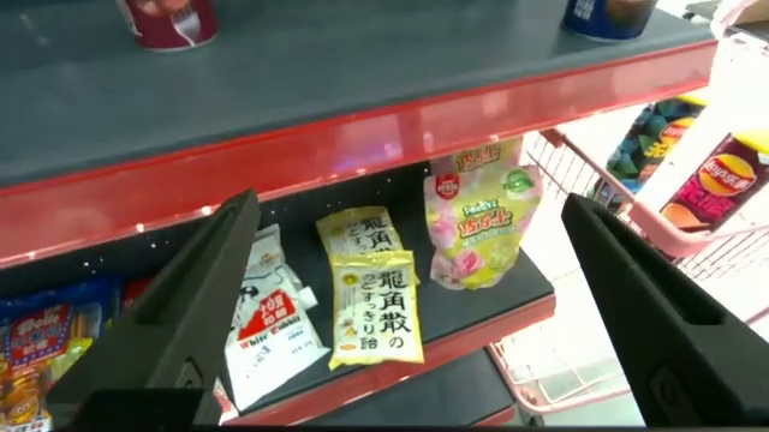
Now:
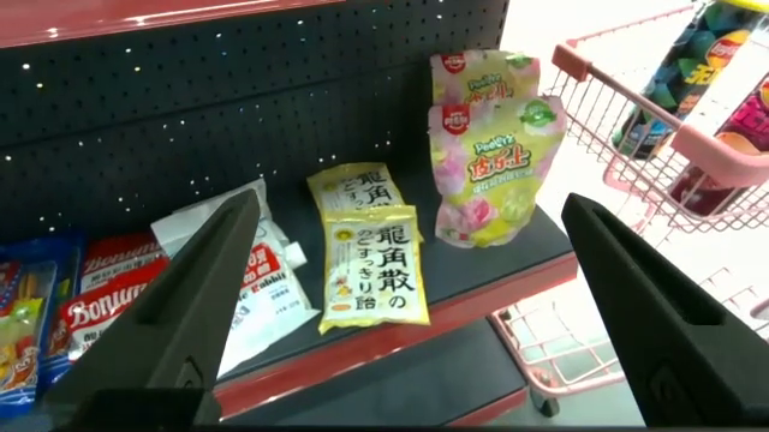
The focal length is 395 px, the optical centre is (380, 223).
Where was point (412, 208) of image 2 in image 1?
[410, 253]
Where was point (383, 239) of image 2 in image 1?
[384, 283]
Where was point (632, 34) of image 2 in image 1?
hidden
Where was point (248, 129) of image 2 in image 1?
hidden
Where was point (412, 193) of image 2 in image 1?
[410, 239]
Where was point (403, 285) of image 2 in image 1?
[401, 326]
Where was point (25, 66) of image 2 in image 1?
hidden
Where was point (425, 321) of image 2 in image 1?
[420, 359]
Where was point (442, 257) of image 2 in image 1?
[436, 298]
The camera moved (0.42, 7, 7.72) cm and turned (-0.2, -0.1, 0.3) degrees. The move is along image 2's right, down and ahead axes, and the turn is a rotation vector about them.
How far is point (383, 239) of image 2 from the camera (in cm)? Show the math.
In image 1: (384, 283)
Lens distortion: small
Without the rotation = (384, 283) rotated by (0.2, 0.1, -0.3) degrees = (385, 282)
Disparity in y = 282 - 239 = 43 px
Pixels from centre = 282 - 223 = 59 px
Depth = (focal length * move down - pixels from centre * move ahead) / disparity = (395 * 7 - 59 * 7.72) / 43 = (2765 - 455.48) / 43 = 2309.52 / 43 = 53.7 cm
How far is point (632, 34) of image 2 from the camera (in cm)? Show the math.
In image 1: hidden, so can't triangulate
Depth: about 63.0 cm
